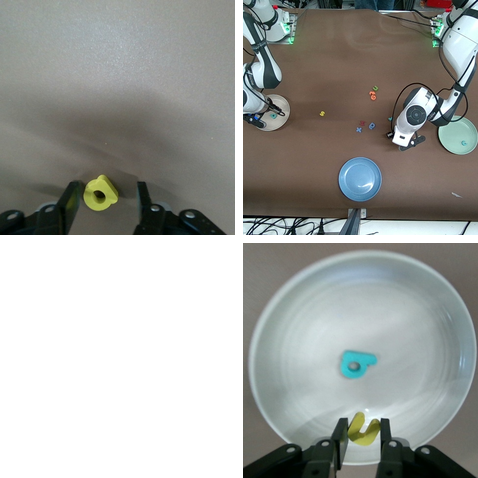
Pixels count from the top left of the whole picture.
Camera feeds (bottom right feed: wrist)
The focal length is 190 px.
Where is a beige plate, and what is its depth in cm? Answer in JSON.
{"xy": [283, 317], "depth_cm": 14.4}
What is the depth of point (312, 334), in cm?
16.2
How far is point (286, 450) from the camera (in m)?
0.108
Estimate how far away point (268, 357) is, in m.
0.151
